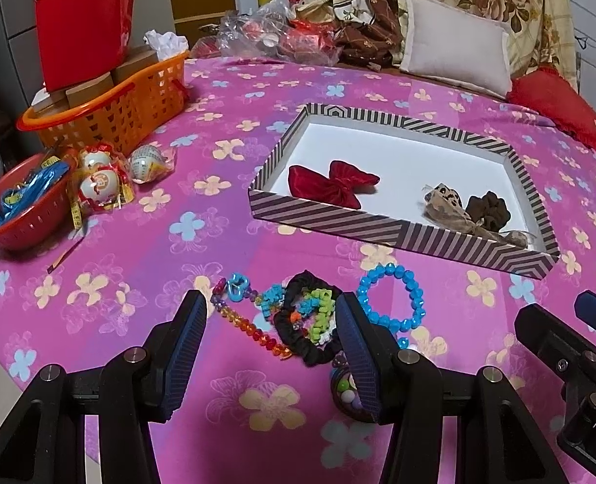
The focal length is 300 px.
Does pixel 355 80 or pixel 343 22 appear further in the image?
pixel 343 22

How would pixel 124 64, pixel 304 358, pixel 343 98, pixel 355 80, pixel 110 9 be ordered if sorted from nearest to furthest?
pixel 304 358 → pixel 110 9 → pixel 124 64 → pixel 343 98 → pixel 355 80

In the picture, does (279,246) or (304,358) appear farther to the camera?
(279,246)

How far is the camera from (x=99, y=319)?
217mm

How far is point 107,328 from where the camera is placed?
21.2 cm

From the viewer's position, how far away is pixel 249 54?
28.69 inches

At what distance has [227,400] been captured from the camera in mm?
182

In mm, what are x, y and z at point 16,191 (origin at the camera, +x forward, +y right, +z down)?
(277, -391, -67)

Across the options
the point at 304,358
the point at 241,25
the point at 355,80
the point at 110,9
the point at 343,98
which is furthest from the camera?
the point at 241,25

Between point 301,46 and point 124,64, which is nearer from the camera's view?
point 124,64

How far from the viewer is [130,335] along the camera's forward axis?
0.210 meters

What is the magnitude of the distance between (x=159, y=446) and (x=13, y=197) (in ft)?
1.177

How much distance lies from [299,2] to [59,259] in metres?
1.123

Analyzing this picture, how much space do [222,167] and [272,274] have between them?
179 millimetres

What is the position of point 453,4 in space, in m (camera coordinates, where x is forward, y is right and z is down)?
(0.726, 0.602, -0.843)

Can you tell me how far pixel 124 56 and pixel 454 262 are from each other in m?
0.555

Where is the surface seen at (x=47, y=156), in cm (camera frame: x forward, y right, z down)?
(29.7, -34.5, -11.7)

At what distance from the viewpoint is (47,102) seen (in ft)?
0.952

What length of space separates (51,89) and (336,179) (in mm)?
420

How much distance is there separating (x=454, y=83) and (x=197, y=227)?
0.900 m

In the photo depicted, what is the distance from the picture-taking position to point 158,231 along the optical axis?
290 mm

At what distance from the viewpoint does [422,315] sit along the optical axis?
22.1cm

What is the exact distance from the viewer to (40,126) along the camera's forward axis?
0.267 m
